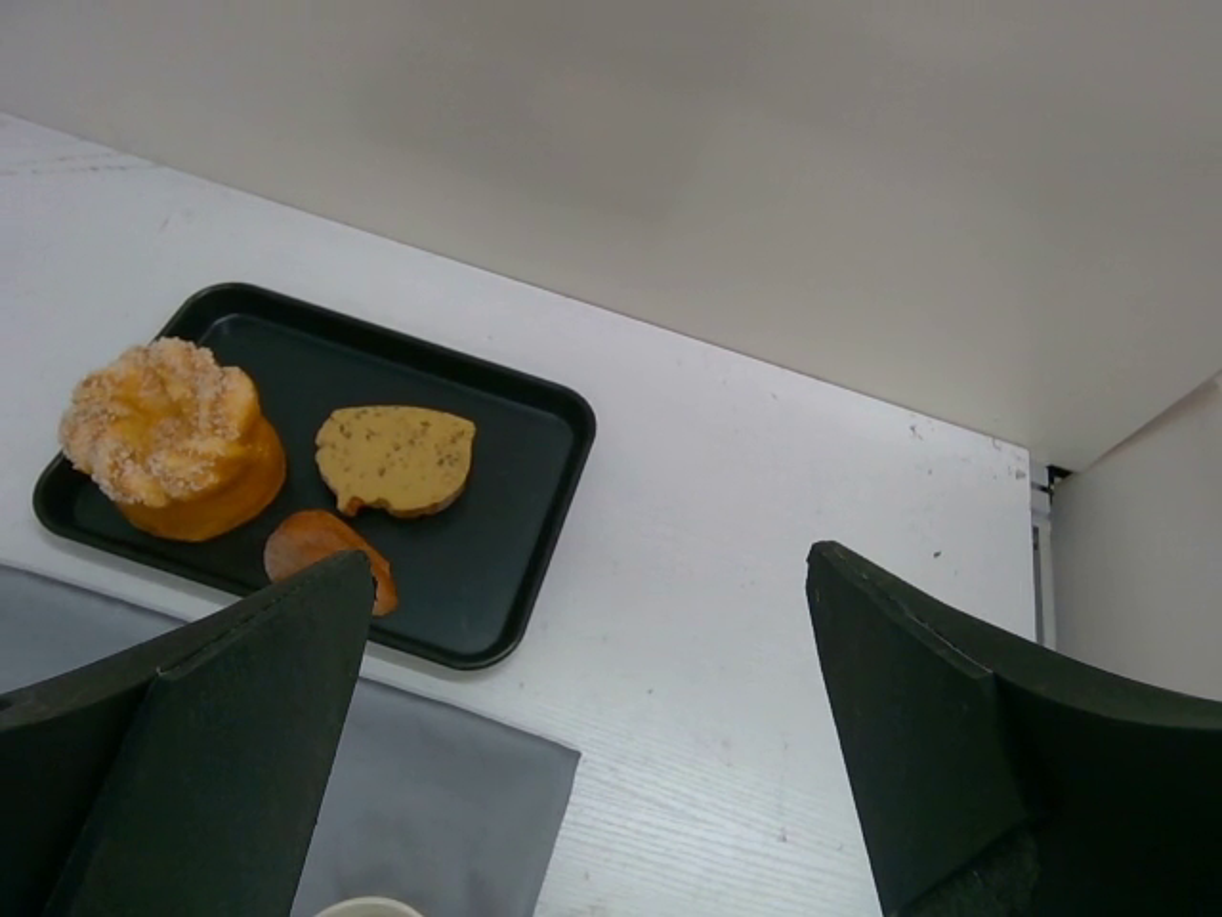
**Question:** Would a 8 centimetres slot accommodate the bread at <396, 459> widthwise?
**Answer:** No

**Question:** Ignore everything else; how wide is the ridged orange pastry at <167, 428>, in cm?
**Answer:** 13.1

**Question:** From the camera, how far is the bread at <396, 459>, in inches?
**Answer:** 21.5

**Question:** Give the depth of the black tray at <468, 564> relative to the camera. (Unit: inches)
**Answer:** 21.2

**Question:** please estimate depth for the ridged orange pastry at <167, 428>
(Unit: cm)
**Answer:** 48.2

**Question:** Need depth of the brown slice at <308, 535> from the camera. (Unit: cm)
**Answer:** 50.5

